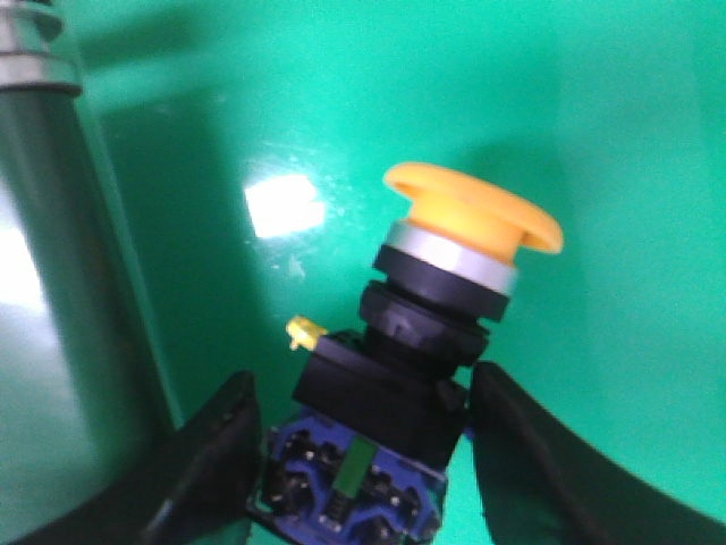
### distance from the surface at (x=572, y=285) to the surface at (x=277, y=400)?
Roughly 0.094 metres.

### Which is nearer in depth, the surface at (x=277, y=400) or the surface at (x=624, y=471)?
The surface at (x=624, y=471) is the nearer one.

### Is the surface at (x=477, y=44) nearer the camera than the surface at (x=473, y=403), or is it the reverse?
the surface at (x=473, y=403)

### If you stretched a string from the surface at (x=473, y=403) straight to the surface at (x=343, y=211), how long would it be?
Approximately 0.073 metres.

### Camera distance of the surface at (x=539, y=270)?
Roughly 0.164 metres.

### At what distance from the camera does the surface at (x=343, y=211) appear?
Looks like 0.162 metres.

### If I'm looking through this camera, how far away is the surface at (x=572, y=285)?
The surface at (x=572, y=285) sits about 0.164 metres away.

